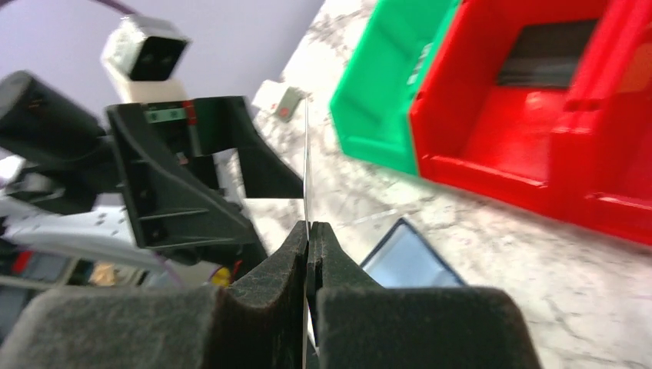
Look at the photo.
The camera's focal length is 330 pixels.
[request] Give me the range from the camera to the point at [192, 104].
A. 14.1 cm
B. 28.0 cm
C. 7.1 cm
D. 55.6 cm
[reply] B
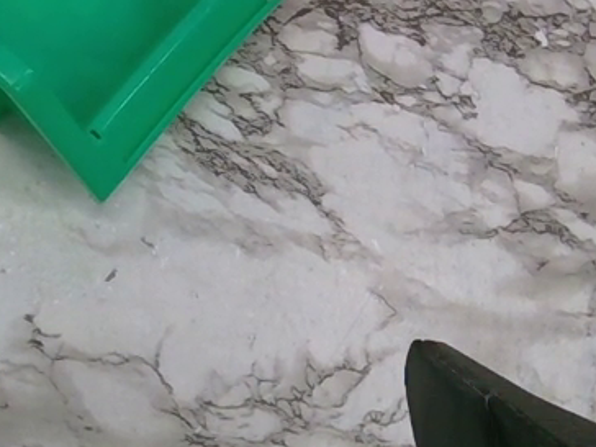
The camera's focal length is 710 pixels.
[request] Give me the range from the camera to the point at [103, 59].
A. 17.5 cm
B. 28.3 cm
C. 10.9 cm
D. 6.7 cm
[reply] B
